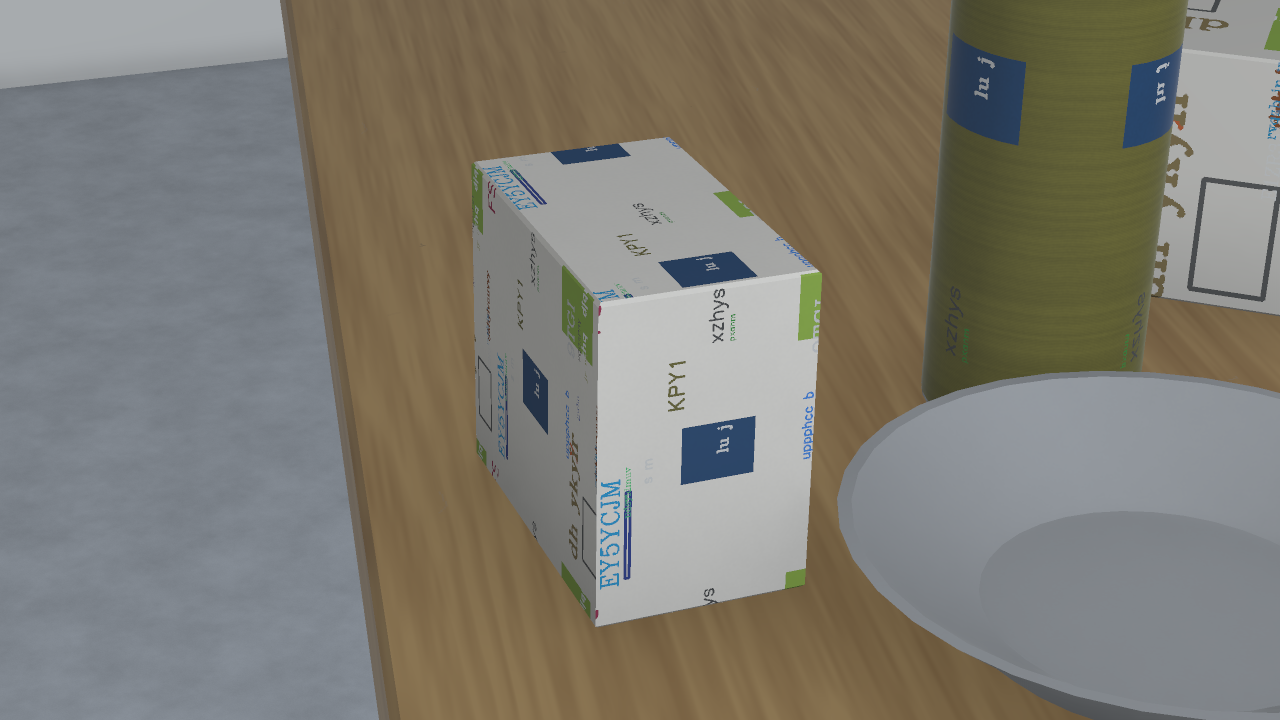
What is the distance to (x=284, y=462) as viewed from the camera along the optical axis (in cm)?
211.8

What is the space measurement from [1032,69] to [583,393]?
0.129 metres

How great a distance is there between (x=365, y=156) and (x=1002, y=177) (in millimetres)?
259

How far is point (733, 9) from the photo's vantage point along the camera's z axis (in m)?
0.860

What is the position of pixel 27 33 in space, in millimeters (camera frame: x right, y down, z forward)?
(-793, -422, 2983)

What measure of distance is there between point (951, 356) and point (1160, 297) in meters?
0.108

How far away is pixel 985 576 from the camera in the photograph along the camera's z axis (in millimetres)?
495

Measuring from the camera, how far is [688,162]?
516mm

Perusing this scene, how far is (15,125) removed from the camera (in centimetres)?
288.2

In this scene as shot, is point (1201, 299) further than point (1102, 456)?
Yes

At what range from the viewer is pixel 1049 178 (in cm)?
51.9

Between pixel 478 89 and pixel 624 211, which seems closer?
pixel 624 211

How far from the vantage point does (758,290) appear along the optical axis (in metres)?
0.460

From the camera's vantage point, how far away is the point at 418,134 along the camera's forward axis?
73.8cm

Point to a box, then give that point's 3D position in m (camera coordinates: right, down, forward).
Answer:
[644,376], at (0.001, 0.003, 0.459)

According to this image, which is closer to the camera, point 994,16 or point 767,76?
point 994,16

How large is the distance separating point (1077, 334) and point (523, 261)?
136 millimetres

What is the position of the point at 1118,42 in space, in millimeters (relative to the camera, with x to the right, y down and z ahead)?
(105, -70, 505)
